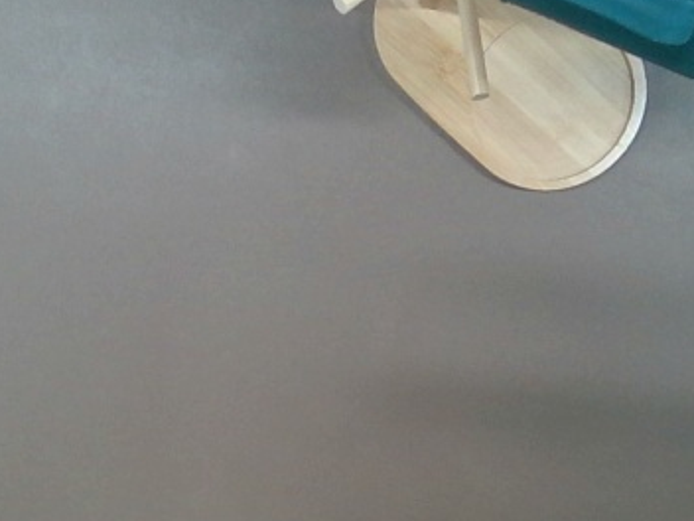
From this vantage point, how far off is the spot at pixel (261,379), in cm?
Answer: 62.0
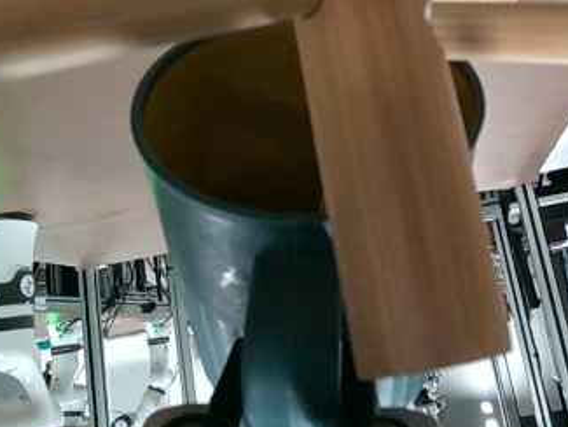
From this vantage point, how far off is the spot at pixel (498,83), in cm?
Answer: 87.6
